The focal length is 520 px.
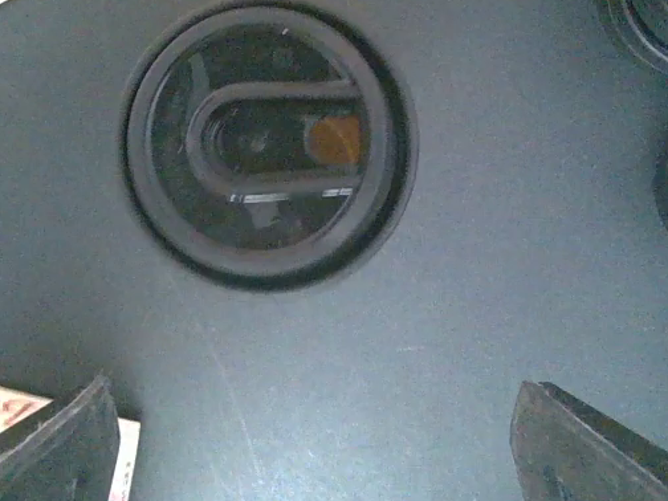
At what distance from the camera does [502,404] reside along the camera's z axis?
0.269 meters

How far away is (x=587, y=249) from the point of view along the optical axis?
0.263m

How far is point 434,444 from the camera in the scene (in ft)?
0.885

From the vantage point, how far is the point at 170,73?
5.33 inches

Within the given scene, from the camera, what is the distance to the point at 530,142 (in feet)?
0.849

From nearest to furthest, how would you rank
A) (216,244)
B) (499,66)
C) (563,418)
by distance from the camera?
(563,418)
(216,244)
(499,66)

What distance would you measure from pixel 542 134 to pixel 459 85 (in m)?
0.047

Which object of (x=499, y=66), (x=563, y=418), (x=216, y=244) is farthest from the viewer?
(x=499, y=66)

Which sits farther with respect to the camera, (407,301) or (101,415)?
(407,301)

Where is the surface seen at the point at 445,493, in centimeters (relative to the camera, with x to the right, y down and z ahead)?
(5.6, 12.3, 27.2)

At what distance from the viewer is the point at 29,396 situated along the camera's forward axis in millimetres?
261

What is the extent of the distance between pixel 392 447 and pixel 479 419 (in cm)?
4.6

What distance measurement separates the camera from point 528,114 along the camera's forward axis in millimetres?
258

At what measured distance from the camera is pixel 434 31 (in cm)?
25.4

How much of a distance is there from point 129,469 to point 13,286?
0.370 ft

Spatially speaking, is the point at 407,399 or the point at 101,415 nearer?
the point at 101,415

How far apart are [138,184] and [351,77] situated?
2.53 inches

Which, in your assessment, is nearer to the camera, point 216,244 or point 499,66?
point 216,244

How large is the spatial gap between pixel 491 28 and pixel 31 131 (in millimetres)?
239

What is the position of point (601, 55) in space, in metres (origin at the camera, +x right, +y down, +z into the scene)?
(0.130, -0.096, 0.256)

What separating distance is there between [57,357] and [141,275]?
63 mm

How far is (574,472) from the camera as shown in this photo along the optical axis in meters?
0.077

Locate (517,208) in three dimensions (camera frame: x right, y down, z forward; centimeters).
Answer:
(9.0, -2.1, 26.1)
